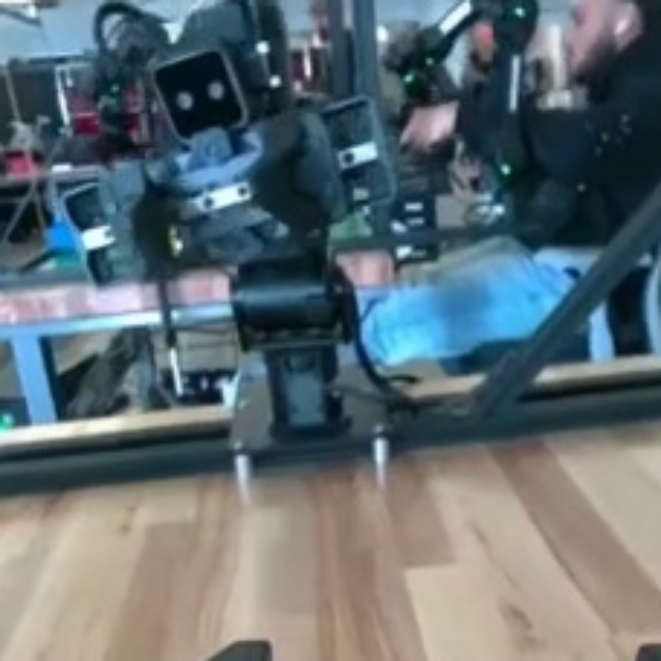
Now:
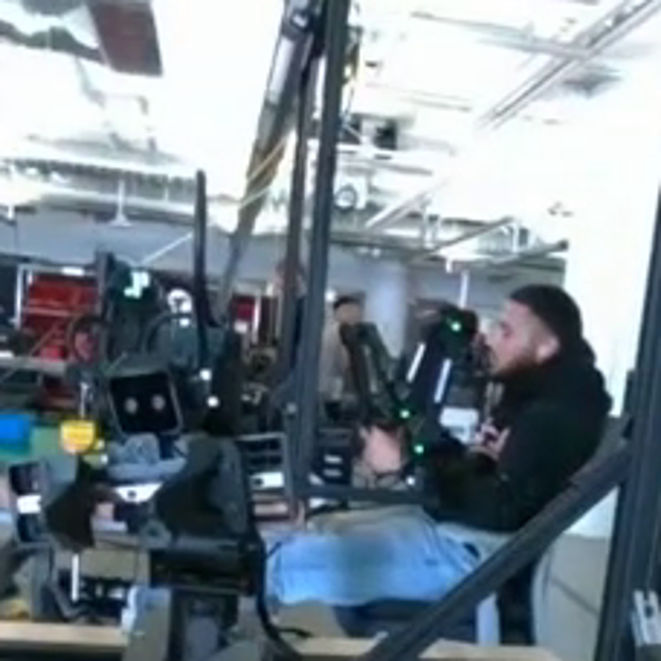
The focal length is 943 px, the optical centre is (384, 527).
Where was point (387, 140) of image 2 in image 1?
out of view
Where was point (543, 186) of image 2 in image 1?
out of view
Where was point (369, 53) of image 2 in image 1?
out of view
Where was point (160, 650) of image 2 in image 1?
[266, 417]
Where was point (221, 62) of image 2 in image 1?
out of view
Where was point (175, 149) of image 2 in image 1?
out of view
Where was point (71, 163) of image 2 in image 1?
out of view
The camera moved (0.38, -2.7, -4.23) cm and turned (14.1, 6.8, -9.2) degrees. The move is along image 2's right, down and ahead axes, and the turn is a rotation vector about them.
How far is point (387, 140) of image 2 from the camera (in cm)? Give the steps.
In image 1: out of view, so can't triangulate
Estimated depth ≈ 439.2 cm
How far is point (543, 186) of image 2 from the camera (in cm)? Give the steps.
In image 1: out of view, so can't triangulate
Estimated depth ≈ 437.2 cm
